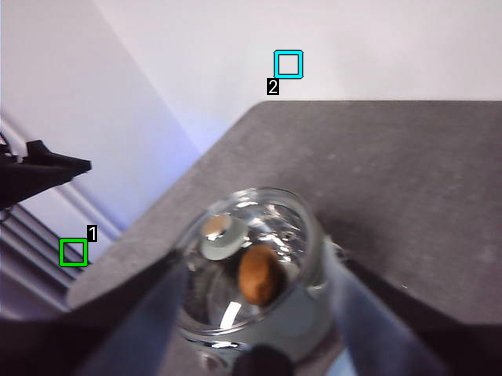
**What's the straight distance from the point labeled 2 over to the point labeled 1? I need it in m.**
1.16 meters.

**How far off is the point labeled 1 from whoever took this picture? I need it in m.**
1.47 meters.

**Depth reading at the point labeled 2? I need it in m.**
0.96 meters.

